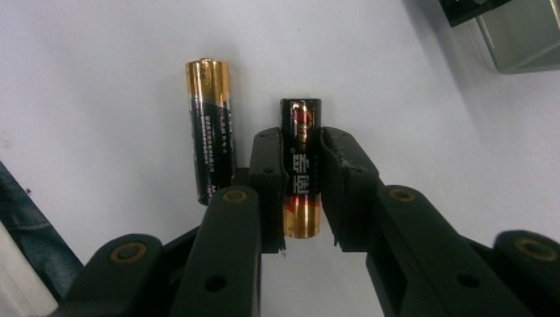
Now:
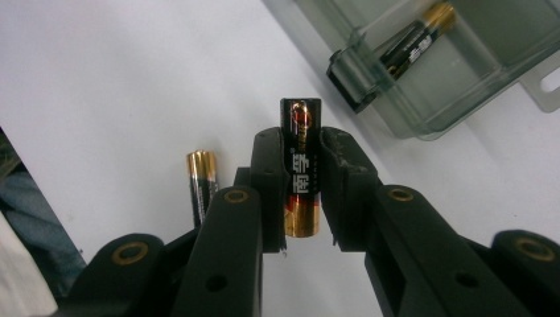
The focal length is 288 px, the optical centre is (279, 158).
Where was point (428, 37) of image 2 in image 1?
out of view
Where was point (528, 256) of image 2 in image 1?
on the gripper
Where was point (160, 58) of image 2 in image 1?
out of view
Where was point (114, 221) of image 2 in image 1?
[75, 153]
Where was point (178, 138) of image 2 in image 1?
[172, 36]
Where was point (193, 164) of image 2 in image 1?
[197, 79]
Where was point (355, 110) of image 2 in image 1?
[455, 20]
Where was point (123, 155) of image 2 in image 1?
[83, 55]
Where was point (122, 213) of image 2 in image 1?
[86, 143]
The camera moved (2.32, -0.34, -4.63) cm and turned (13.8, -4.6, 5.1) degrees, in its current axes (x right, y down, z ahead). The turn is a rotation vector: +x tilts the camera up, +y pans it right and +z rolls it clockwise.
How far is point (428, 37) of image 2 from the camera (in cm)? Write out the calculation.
Match in image 1: out of view, so can't triangulate
Depth ≈ 13.5 cm
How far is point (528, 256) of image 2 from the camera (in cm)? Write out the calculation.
Match in image 1: it moves with the camera, so can't triangulate
Depth ≈ 5.6 cm
